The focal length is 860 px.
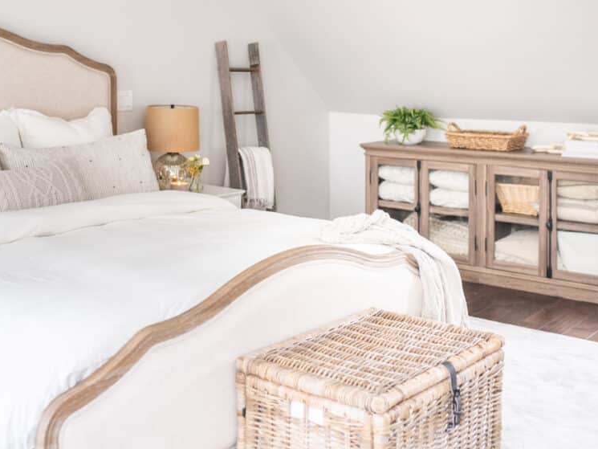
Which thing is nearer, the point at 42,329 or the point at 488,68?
the point at 42,329

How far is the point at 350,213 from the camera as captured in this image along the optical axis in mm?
6042

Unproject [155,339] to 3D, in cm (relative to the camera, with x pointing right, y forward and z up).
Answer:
(-36, 211, -28)

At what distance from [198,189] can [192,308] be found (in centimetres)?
237

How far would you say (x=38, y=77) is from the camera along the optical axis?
13.1 ft

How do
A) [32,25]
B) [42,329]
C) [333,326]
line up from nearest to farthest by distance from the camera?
[42,329] → [333,326] → [32,25]

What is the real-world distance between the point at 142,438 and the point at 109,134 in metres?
2.33

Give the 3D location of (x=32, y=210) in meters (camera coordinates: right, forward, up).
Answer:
(-1.00, 3.18, 0.05)

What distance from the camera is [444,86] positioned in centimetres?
515

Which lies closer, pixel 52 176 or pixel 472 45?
pixel 52 176

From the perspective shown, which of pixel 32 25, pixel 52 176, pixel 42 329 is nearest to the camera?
pixel 42 329

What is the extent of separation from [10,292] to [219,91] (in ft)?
9.69

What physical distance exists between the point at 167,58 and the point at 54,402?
3.14m

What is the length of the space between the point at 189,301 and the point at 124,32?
257 centimetres

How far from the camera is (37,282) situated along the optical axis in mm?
2453

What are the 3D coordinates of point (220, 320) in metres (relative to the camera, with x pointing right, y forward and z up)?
(-0.21, 2.32, -0.26)

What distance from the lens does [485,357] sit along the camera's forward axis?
8.40 feet

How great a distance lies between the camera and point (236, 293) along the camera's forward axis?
238 cm

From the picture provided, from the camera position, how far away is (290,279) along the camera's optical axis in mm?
2587

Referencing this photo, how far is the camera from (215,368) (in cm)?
232

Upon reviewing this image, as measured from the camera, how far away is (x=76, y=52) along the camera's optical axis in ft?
13.8

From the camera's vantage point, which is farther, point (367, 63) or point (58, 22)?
point (367, 63)

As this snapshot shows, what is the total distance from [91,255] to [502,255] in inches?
110
